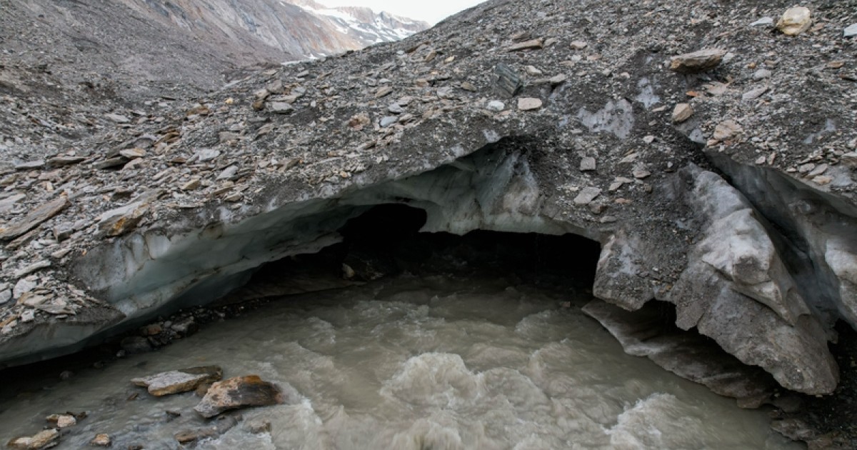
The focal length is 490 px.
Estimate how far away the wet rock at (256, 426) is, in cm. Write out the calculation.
Opposite edges: (245, 428), (271, 424)
Real size ≈ 21.2 cm
Apparent size = √((271 - 245)² + (428 - 424)²) = 26 px
Depth = focal length × real size / apparent size = 490 × 21.2 / 26 = 399.5 cm
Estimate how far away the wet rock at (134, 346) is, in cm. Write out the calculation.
Opposite edges: (121, 347), (150, 342)
Real size ≈ 30.5 cm
Apparent size = √((150 - 121)² + (347 - 342)²) = 29 px
Depth = focal length × real size / apparent size = 490 × 30.5 / 29 = 515.3 cm
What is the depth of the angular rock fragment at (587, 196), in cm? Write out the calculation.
Opposite edges: (576, 204), (596, 187)
Real size ≈ 26.3 cm
Apparent size = √((596 - 576)² + (204 - 187)²) = 26 px
Depth = focal length × real size / apparent size = 490 × 26.3 / 26 = 495.7 cm
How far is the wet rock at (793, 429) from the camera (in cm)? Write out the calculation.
Opposite edges: (774, 420), (813, 438)
Real size ≈ 33.1 cm
Apparent size = √((813 - 774)² + (438 - 420)²) = 43 px
Depth = focal length × real size / apparent size = 490 × 33.1 / 43 = 377.2 cm
